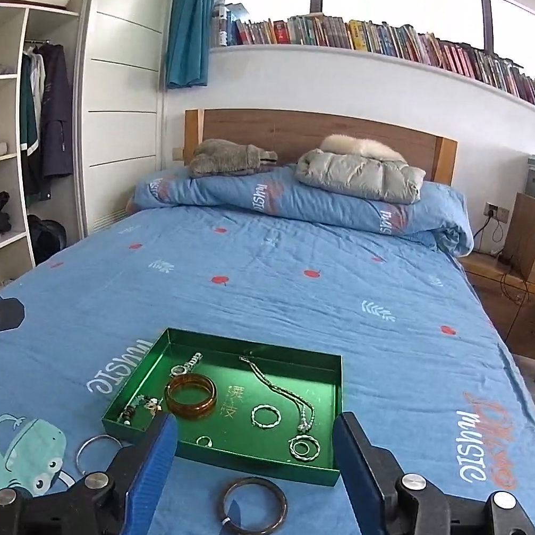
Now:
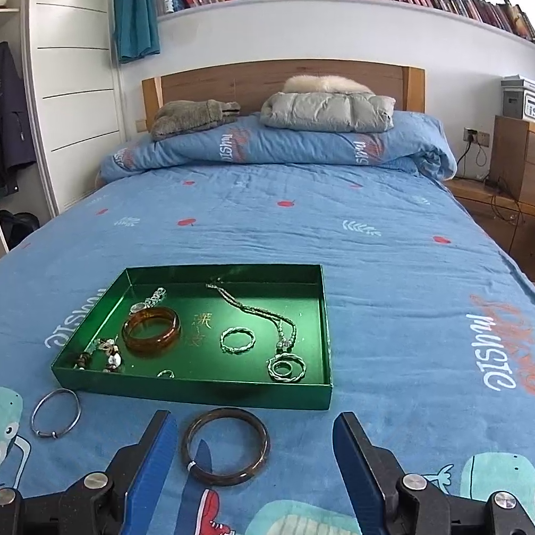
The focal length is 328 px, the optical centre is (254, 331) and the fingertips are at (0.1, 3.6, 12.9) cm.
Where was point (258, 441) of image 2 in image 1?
[278, 507]
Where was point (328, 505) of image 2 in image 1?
out of view
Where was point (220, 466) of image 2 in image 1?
[247, 522]
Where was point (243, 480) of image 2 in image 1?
out of view
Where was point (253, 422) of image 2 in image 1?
[276, 491]
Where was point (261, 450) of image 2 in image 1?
[280, 514]
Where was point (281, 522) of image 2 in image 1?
out of view
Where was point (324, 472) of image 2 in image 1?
[326, 534]
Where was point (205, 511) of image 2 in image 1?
out of view
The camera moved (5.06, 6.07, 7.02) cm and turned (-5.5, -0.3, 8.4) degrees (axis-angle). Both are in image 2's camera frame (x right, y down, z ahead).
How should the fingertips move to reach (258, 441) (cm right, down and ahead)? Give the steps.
Same point in image 1: (278, 507)
Lens distortion: too large to triangulate
Depth ~ 27.6 cm
Right of the camera ~ 0.3 cm
Down from the camera ~ 9.6 cm
Offset = (right, down, depth) - fingertips = (0.3, 9.6, 27.6) - (0.1, 3.6, 12.9) = (0.2, 6.0, 14.7) cm
Between the fingers? no
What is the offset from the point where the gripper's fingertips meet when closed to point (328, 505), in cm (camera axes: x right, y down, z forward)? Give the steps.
Same point in image 1: out of view, so can't triangulate
Depth ~ 22.7 cm
Right of the camera ~ 5.8 cm
Down from the camera ~ 13.6 cm
Offset = (right, down, depth) - fingertips = (5.8, 13.6, 22.7) - (0.1, 3.6, 12.9) = (5.7, 10.0, 9.8) cm
Between the fingers? no
